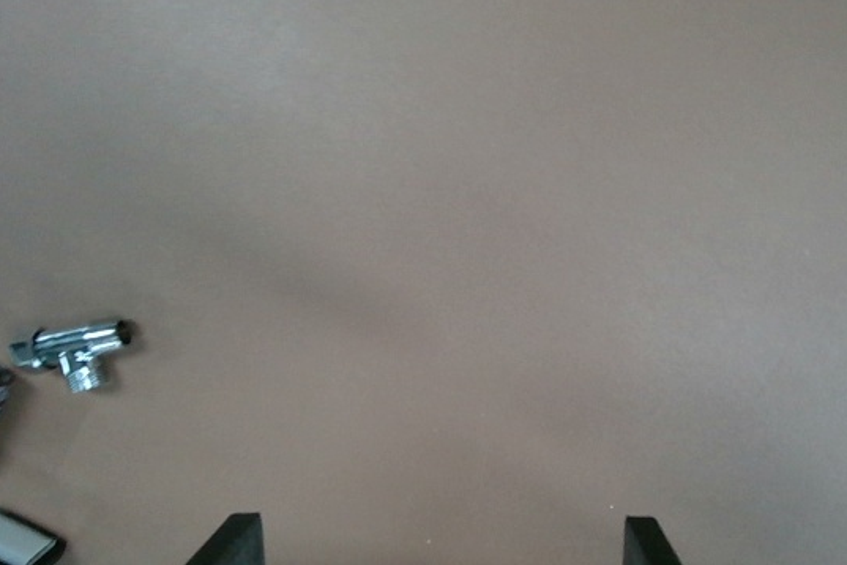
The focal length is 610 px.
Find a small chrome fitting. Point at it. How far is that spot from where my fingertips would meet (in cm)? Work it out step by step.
Where the fingertips would meet: at (442, 550), depth ≈ 16.4 cm
Small chrome fitting: at (73, 354), depth ≈ 33.6 cm
Ahead = object depth − fingertip depth = 33.6 − 16.4 = 17.2 cm
Right of the fingertips ≈ -21.6 cm
Down from the fingertips ≈ -4.3 cm
Total distance = √(ahead² + right² + down²) = √(17.2² + (-21.6)² + (-4.3)²) = 27.9 cm
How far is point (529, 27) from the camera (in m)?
0.329
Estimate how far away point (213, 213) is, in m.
0.343
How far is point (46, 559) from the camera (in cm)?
35.8
